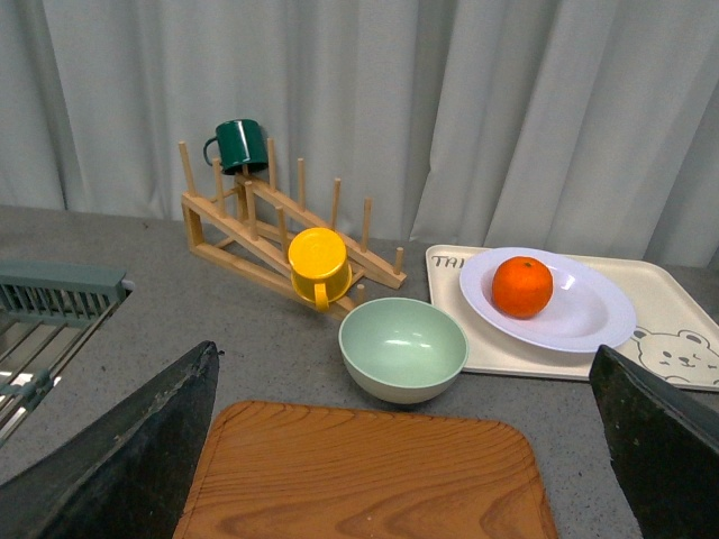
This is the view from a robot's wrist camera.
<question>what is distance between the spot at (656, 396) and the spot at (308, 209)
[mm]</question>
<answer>706 mm</answer>
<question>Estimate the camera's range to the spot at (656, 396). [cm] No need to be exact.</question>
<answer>8 cm</answer>
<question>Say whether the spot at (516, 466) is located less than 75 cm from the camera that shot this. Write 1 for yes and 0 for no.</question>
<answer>1</answer>
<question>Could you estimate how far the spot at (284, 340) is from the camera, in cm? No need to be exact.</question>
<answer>55 cm</answer>
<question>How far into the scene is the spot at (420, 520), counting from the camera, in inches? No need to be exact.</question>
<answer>14 in</answer>
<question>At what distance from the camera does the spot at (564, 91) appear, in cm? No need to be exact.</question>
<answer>61 cm</answer>
